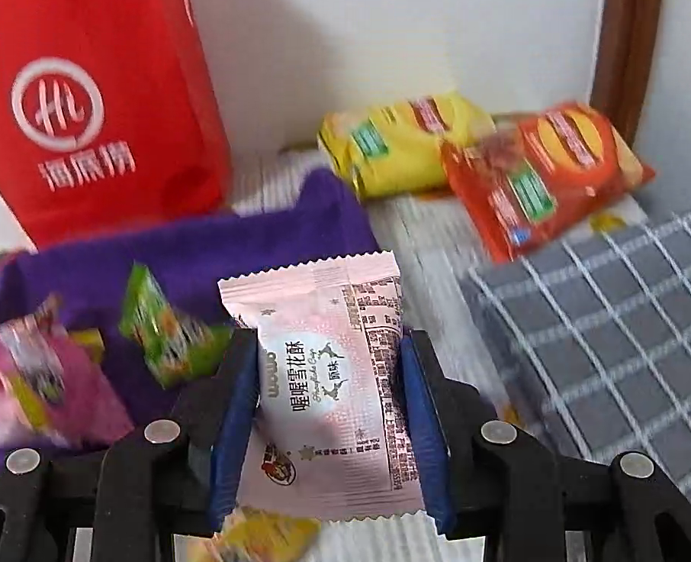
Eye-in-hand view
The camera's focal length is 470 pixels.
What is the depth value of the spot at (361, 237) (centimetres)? 34.2
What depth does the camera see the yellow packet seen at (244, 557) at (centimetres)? 21.4
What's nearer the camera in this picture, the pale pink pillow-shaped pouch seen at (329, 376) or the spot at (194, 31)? pale pink pillow-shaped pouch seen at (329, 376)
